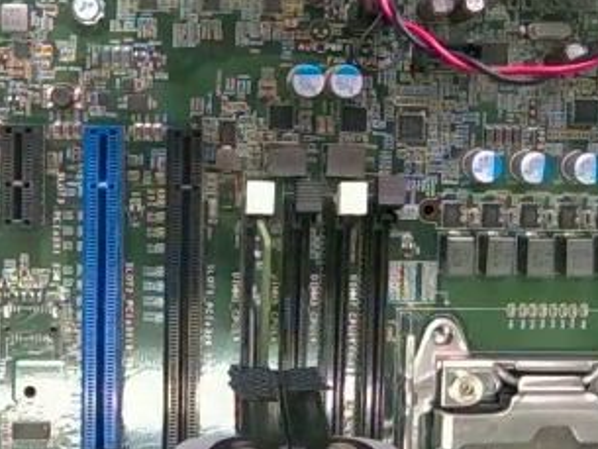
> is the camera less than 400 mm away from the spot at (14, 316)
True or false?
True.
> Check whether the distance from the camera to the spot at (279, 220) exceeds 400 mm. True or false?
False.
> What's the z-distance of the spot at (548, 275) from the camera? In millimeters, please. A rough figure will do.
Roughly 206 mm.
> How far does the camera sit from the spot at (416, 132)? In millimeters, please. A rough figure will do.
Roughly 201 mm.
